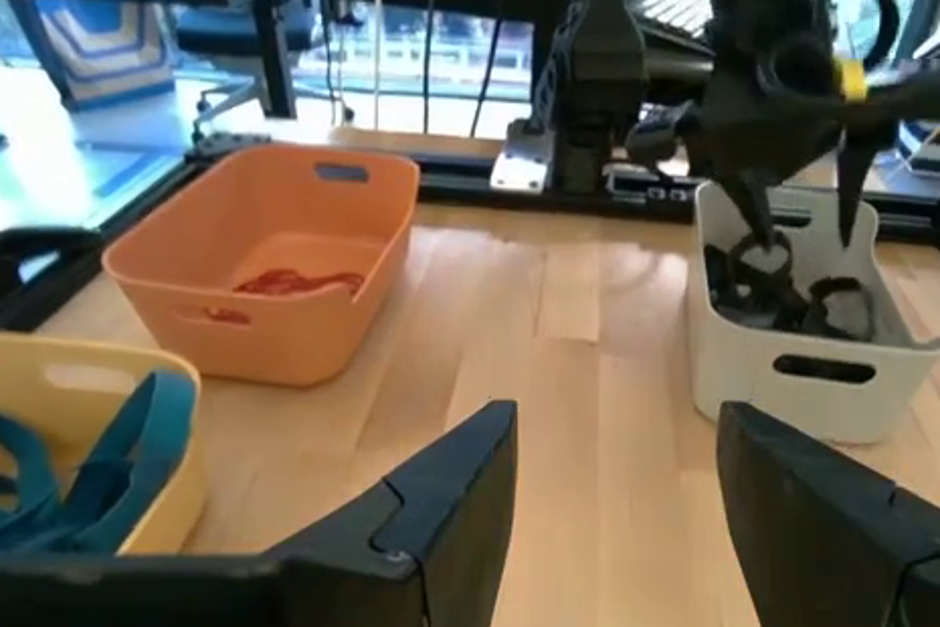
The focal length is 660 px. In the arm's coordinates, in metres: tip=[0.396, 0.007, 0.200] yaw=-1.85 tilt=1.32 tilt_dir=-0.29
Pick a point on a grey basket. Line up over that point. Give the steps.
Grey basket: at (799, 352)
Going straight down, the gripper lands: below the image
Offset right in the image ≈ 0.129 m
Offset up in the image ≈ 0.208 m
Image right, in the arm's axes = (cos(yaw), sin(yaw)) = (cos(-1.85), sin(-1.85)) = (-0.276, -0.961)
Image up, in the arm's axes = (-sin(yaw), cos(yaw)) = (0.961, -0.276)
Move = offset right × image right + offset up × image up = 0.129 × (-0.276, -0.961) + 0.208 × (0.961, -0.276) = (0.164, -0.181) m
Target = tip + move = (0.396, 0.007) + (0.164, -0.181) = (0.560, -0.174) m
Distance to move = √(0.164² + (-0.181)²) = 0.244 m
Lined up already (within 0.02 m)? 0.244 ≥ 0.02, so no
